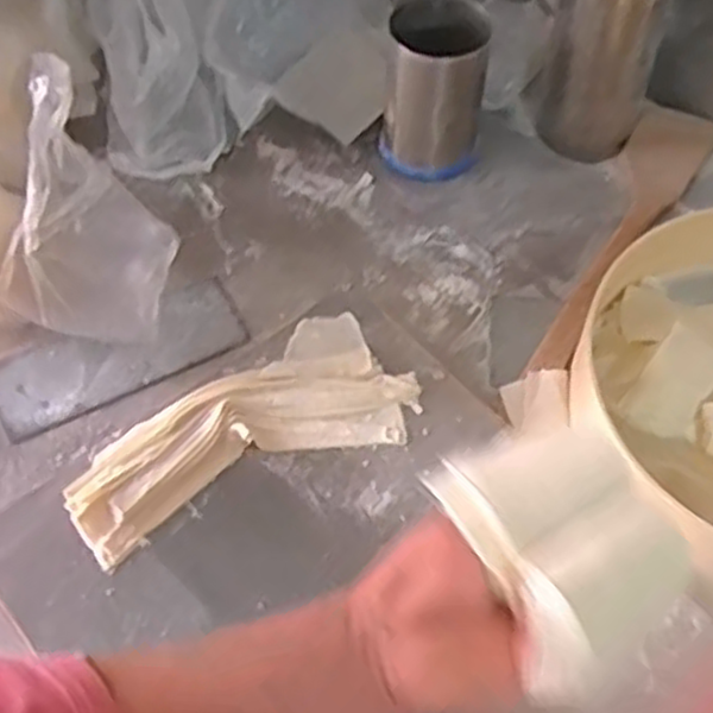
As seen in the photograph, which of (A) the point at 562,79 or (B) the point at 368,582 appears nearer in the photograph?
(B) the point at 368,582

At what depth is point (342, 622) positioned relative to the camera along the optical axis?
0.367 metres

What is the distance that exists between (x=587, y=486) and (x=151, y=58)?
0.597m

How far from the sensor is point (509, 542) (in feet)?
1.167

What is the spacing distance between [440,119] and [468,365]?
0.228 metres

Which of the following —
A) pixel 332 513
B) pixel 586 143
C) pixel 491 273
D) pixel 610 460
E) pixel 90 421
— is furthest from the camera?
pixel 586 143

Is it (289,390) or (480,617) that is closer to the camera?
(480,617)

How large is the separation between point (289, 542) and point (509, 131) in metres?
0.467

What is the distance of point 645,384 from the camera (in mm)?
638

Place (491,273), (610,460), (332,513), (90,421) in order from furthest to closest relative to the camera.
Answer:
(491,273)
(90,421)
(332,513)
(610,460)

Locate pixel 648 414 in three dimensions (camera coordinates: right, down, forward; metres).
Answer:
(0.208, 0.042, 0.631)

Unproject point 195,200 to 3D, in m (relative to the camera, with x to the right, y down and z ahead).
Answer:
(-0.142, -0.136, 0.797)

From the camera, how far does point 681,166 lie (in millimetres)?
805

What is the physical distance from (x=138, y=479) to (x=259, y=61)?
0.415m

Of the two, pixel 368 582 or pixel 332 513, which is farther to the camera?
pixel 332 513

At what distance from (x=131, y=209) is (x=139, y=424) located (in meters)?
0.171

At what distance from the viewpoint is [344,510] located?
1.986 ft

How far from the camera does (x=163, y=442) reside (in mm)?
617

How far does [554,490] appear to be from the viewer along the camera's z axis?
0.364m

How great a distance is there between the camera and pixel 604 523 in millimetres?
359

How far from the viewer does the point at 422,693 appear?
1.208 ft

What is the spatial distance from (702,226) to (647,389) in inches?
5.67

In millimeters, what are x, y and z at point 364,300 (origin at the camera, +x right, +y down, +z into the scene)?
(6, -44, 710)
